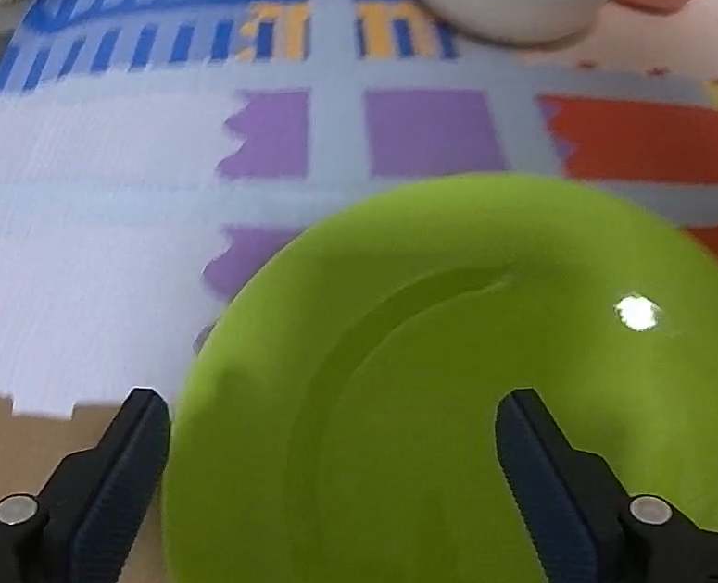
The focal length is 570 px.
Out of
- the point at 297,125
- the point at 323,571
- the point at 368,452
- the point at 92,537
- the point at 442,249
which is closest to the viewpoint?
the point at 92,537

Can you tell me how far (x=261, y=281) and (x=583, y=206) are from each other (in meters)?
0.120

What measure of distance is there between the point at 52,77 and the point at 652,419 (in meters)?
0.334

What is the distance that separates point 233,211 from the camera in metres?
0.223

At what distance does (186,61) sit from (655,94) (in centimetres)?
26.1

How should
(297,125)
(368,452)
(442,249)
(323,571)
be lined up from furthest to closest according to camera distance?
(297,125) > (442,249) > (368,452) > (323,571)

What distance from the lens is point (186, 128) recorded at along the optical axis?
0.813 ft

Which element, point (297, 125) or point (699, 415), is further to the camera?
point (297, 125)

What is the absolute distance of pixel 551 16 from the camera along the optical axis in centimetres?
24.7

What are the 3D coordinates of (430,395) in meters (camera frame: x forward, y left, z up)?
(0.179, -0.023, -0.033)

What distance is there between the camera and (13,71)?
276 millimetres

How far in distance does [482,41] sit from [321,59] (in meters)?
0.092

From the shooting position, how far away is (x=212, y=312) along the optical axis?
0.200 meters

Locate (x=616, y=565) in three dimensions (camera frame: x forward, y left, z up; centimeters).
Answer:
(6.8, -3.6, -3.9)

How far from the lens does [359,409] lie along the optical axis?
0.574 ft

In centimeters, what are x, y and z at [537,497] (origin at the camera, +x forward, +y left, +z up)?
(8.9, -3.0, -3.5)

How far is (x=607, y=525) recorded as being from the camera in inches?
2.85

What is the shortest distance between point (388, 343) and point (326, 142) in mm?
104

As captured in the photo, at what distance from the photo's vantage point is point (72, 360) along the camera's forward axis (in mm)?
188

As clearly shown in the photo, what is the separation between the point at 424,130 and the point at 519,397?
175 millimetres

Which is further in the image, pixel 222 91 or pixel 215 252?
pixel 222 91

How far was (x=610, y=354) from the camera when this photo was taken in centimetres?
18.8

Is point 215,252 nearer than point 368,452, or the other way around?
point 368,452
